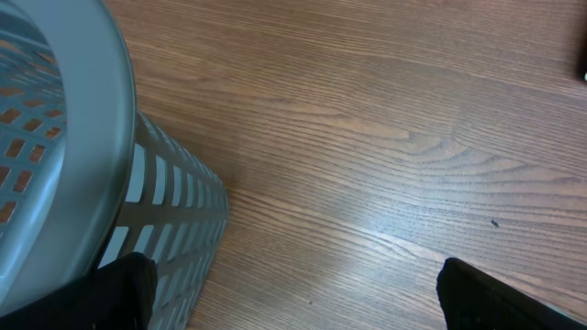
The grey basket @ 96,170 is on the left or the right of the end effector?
left
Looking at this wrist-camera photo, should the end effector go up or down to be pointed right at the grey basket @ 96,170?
up
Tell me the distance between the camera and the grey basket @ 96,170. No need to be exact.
8 centimetres
